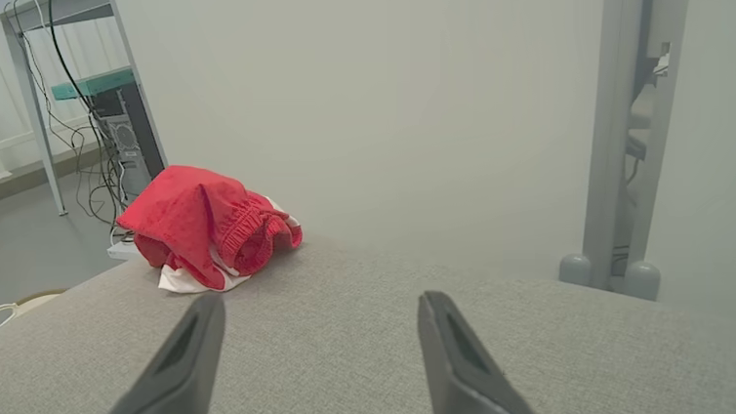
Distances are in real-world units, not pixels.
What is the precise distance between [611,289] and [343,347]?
48.0 centimetres

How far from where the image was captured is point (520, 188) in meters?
0.69

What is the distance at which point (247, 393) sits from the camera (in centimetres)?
30.8

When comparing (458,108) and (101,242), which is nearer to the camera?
(458,108)

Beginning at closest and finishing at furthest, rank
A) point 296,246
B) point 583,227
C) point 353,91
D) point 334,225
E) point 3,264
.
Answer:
1. point 296,246
2. point 583,227
3. point 353,91
4. point 334,225
5. point 3,264

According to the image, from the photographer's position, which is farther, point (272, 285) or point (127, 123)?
point (127, 123)

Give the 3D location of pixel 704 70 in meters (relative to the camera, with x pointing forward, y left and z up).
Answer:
(0.527, -0.338, 0.137)

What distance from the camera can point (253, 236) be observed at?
17.48 inches

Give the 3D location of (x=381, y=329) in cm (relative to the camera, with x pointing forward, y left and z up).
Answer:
(36.2, -0.9, -9.2)

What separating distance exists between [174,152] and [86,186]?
144.3cm

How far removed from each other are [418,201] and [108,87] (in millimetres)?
1387

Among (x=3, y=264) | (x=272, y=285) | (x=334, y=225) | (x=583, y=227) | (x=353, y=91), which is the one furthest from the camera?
(x=3, y=264)

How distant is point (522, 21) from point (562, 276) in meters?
0.34

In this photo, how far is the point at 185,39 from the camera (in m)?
0.96

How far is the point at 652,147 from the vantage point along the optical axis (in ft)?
1.92

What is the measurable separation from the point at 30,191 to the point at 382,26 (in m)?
2.50

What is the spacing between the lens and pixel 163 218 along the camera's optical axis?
415 mm

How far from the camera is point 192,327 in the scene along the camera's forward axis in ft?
0.29

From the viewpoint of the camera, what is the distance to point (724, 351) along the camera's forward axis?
1.055 feet

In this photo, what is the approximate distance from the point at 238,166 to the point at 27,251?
4.012 ft

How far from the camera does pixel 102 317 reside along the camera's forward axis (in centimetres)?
42.7

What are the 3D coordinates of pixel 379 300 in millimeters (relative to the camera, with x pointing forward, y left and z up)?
(404, -9, -78)

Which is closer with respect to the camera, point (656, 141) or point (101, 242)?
point (656, 141)
